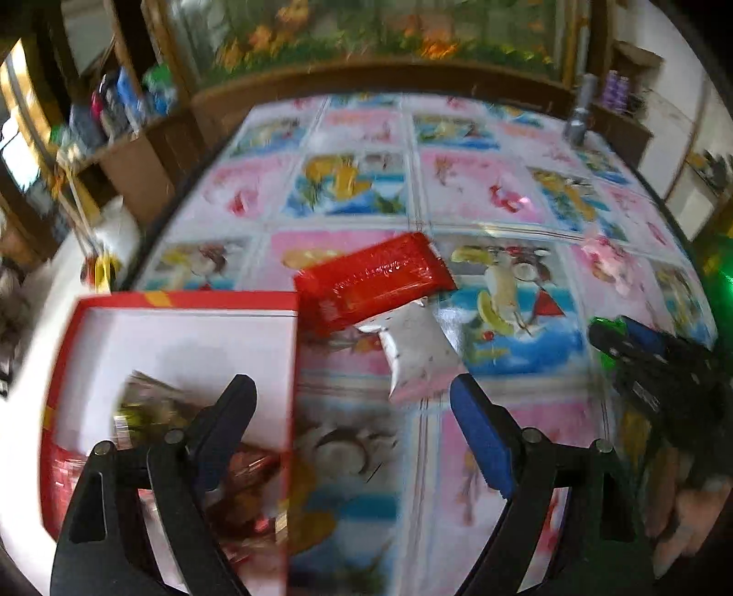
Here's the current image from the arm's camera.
Can you tell how far the spot at x=181, y=311 is from the camera?
=> I'd say 20.4 cm.
I need to know which is nearer the camera, the spot at x=166, y=327 or the spot at x=425, y=323.
=> The spot at x=425, y=323 sits closer.
Along the viewing direction, how far away is the spot at x=287, y=148?
=> Maybe 35.6 cm.
Out of the spot at x=433, y=85 and the spot at x=231, y=251, which one is the farther away?
=> That's the spot at x=433, y=85.
What distance separates the spot at x=292, y=170 from the camera?
=> 31.9 cm from the camera.
